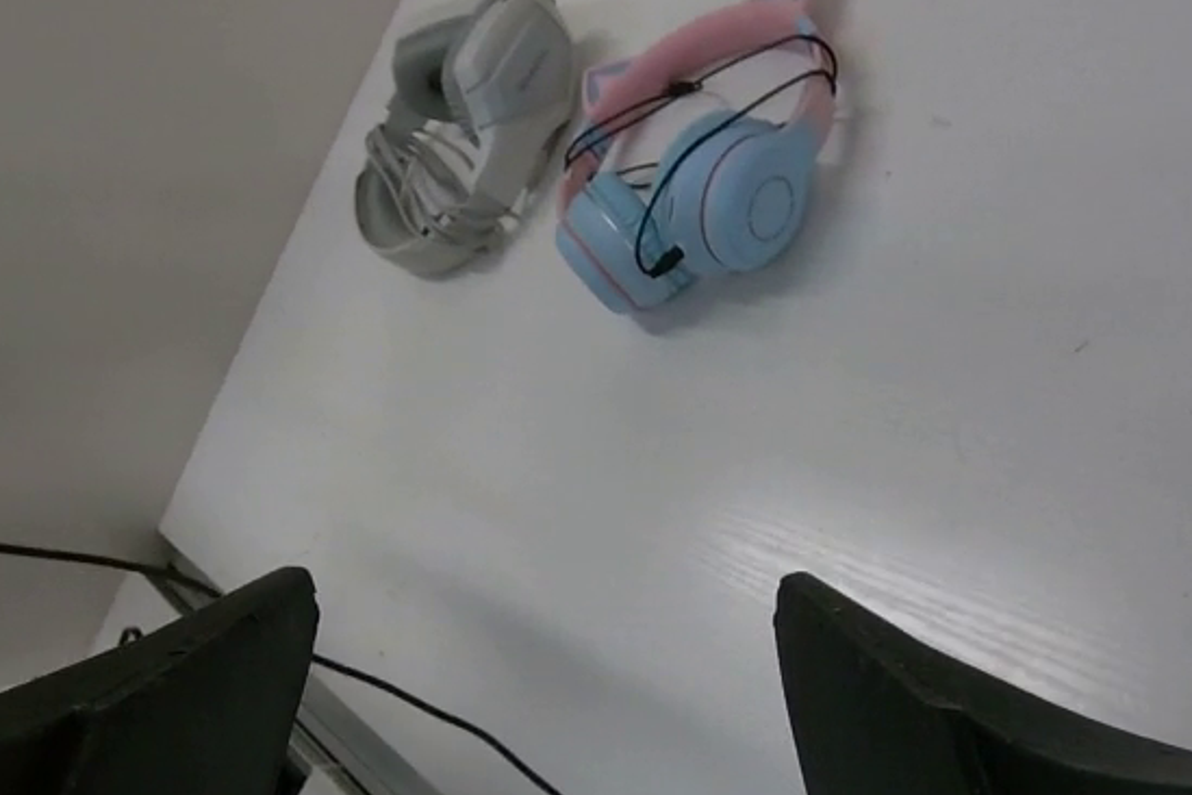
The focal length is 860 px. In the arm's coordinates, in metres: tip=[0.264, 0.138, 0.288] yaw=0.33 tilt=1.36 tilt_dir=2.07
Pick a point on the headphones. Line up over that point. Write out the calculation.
Headphones: at (732, 181)
Spot straight below the gripper: (974, 750)
Error right in the image ≈ -0.045 m
Error up in the image ≈ 0.267 m
Image right, in the arm's axes = (cos(yaw), sin(yaw)) = (cos(0.33), sin(0.33)) = (0.946, 0.324)
Image up, in the arm's axes = (-sin(yaw), cos(yaw)) = (-0.324, 0.946)
Move = error right · image right + error up · image up = -0.045 · (0.946, 0.324) + 0.267 · (-0.324, 0.946) = (-0.129, 0.238) m
Target = tip + move = (0.264, 0.138) + (-0.129, 0.238) = (0.135, 0.376) m
Length of the move = √((-0.129)² + 0.238²) = 0.271 m
Lined up before moving (within 0.02 m)? 0.271 ≥ 0.02, so no
